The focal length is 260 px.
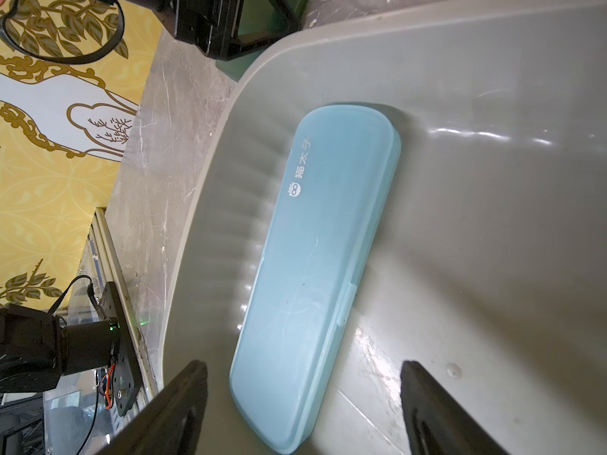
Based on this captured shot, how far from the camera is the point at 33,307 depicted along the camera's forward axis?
58.1cm

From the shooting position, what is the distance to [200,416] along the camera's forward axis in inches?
3.58

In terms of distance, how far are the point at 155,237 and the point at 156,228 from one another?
0.014 m

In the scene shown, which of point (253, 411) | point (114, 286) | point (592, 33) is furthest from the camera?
point (114, 286)

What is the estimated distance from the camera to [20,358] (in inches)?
11.35

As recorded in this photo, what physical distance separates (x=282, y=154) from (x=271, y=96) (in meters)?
0.046

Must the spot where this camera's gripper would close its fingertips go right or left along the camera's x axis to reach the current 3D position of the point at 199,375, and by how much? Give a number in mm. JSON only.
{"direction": "left", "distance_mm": 36}

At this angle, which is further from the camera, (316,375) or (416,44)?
(316,375)

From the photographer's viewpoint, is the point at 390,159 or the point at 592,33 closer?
the point at 592,33

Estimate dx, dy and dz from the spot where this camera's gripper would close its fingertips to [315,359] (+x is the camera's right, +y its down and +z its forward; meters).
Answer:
(0.009, 0.029, 0.071)

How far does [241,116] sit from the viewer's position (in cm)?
18.3

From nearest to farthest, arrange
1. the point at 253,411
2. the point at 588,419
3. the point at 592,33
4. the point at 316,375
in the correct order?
the point at 592,33 < the point at 588,419 < the point at 316,375 < the point at 253,411

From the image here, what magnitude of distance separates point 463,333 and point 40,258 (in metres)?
0.772

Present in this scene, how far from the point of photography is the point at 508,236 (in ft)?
0.411

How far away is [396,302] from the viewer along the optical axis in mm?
154

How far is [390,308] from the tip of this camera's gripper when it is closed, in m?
0.082

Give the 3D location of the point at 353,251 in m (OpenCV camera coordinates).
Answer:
(0.030, 0.014, 0.157)

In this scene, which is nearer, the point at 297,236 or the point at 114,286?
the point at 297,236

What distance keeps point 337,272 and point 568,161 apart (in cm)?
11.8

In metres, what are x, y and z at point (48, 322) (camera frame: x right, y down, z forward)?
(-0.342, 0.118, 0.334)

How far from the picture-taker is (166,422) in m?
0.071

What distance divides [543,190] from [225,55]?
216 millimetres

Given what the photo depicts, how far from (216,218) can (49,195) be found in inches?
20.85

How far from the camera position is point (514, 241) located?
0.124 m

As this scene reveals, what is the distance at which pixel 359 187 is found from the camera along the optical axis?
157mm

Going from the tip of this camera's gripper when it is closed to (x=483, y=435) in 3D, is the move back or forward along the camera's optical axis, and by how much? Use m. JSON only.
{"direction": "back", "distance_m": 0.031}

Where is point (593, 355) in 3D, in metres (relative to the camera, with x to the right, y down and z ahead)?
(0.115, 0.048, 0.104)
